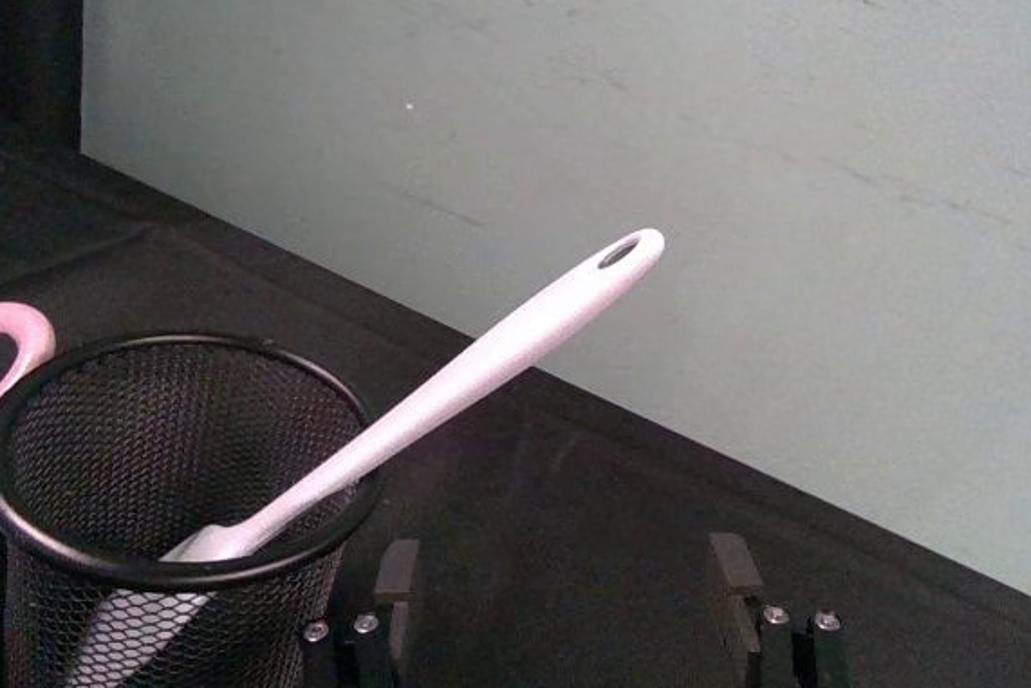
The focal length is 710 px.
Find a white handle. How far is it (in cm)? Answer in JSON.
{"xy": [555, 315], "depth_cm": 15.9}
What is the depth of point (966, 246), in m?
0.636
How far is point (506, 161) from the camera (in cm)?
73.2
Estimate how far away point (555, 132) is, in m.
0.706
